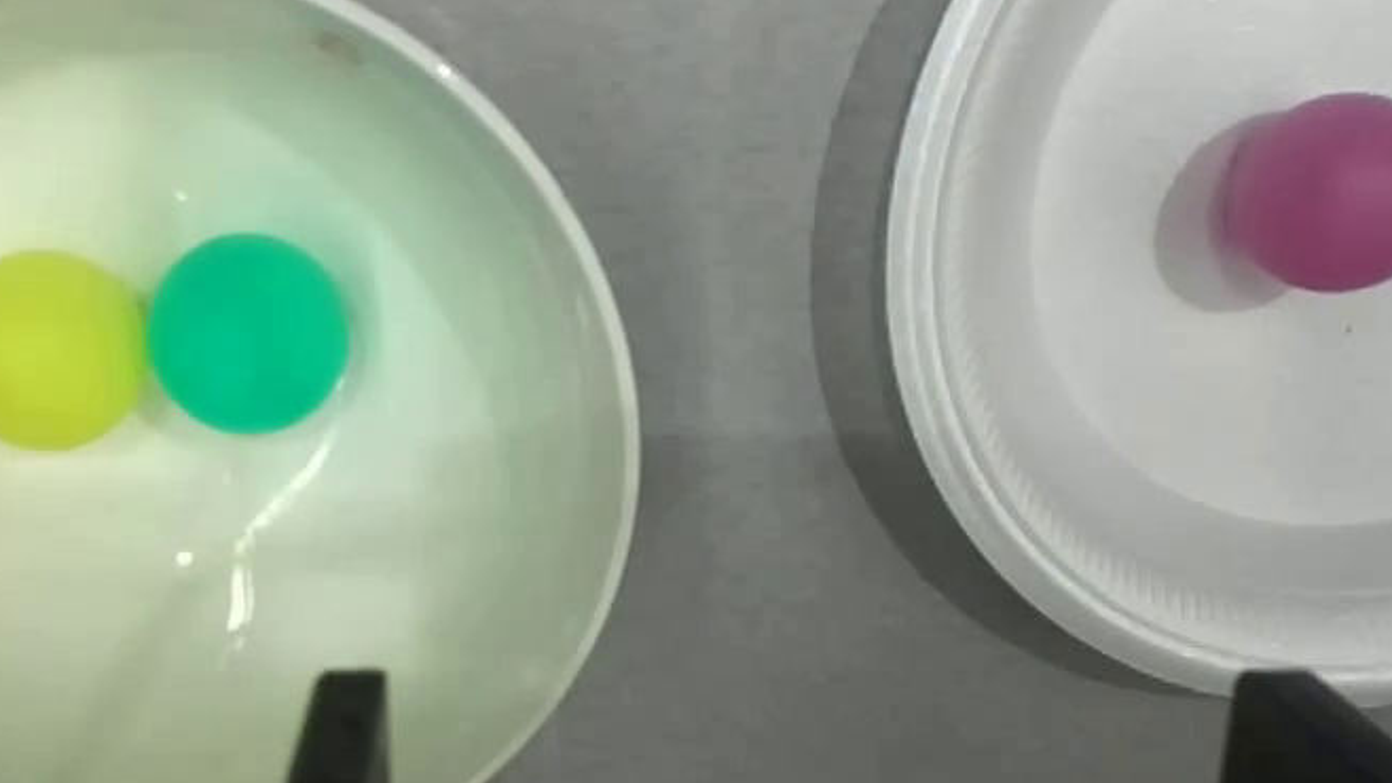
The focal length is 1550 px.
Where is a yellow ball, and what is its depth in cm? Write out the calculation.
Location: (45, 320)
Edge pixels: (43, 252), (43, 449)
Size in the image = 449 - 252 = 197 px
Physical size ~ 3.9 cm
Depth = focal length * physical size / size in the image = 1550 * 3.9 / 197 = 30.7 cm
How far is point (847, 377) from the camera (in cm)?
34.5
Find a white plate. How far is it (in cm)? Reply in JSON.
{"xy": [1382, 483], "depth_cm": 35.8}
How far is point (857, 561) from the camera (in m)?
0.36
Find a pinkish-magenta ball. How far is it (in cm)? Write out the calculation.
Location: (1333, 204)
Edge pixels: (1336, 96), (1336, 290)
Size in the image = 290 - 96 = 194 px
Physical size ~ 3.8 cm
Depth = focal length * physical size / size in the image = 1550 * 3.8 / 194 = 30.4 cm
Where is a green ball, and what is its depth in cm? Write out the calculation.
Location: (244, 314)
Edge pixels: (147, 334), (350, 334)
Size in the image = 350 - 147 = 203 px
Physical size ~ 3.9 cm
Depth = focal length * physical size / size in the image = 1550 * 3.9 / 203 = 29.8 cm
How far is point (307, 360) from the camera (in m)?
0.30
